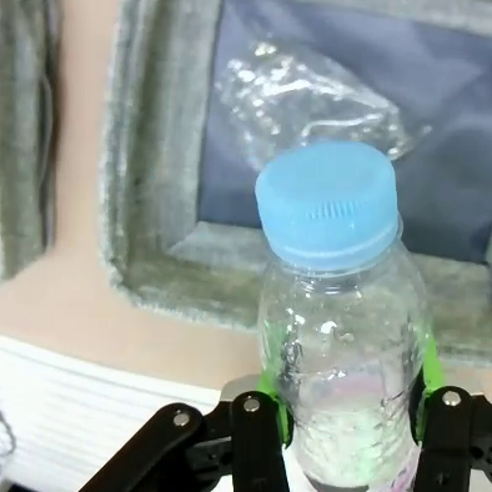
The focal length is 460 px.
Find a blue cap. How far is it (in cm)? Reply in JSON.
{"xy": [325, 195], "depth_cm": 9.3}
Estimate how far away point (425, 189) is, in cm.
30.5
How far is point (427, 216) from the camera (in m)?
0.312
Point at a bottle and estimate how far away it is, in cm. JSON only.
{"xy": [342, 311], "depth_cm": 10.4}
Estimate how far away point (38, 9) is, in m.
0.253
